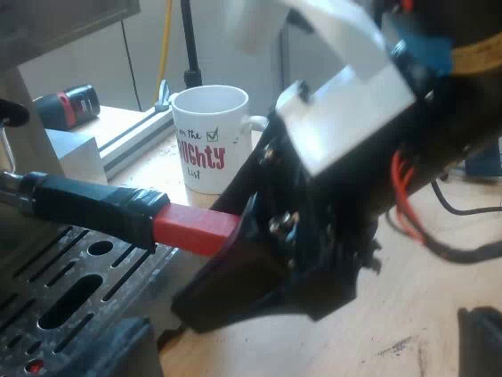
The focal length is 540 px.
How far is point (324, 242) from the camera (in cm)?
22.1
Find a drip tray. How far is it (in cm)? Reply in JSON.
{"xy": [62, 294], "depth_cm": 37.8}
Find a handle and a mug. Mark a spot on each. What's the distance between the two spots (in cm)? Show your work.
Handle: at (98, 206), depth ≈ 28.6 cm
Mug: at (209, 134), depth ≈ 54.6 cm
Difference across the image ≈ 8.5 cm
Depth difference = 54.6 - 28.6 = 26.0 cm
Straight-line distance = sqrt(difference across the image^2 + depth difference^2) = sqrt(8.5^2 + 26.0^2) = 27.4 cm
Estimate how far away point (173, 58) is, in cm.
117.1
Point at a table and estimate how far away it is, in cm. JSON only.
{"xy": [400, 303], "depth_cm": 44.6}
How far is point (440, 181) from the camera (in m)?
0.61
